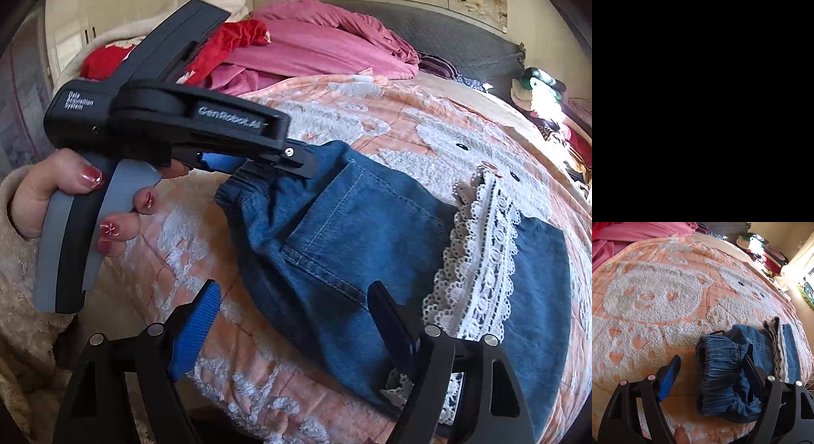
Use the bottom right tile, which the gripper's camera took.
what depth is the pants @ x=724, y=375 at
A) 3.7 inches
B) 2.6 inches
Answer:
A
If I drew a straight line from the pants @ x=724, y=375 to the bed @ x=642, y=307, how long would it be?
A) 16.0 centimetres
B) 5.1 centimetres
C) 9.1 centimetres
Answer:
A
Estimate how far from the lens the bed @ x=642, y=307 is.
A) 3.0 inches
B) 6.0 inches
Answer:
B
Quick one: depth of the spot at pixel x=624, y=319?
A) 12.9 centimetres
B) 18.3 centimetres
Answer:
A
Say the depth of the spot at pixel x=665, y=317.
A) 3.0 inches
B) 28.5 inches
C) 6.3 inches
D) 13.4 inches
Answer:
C
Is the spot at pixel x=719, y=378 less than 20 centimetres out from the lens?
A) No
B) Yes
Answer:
B
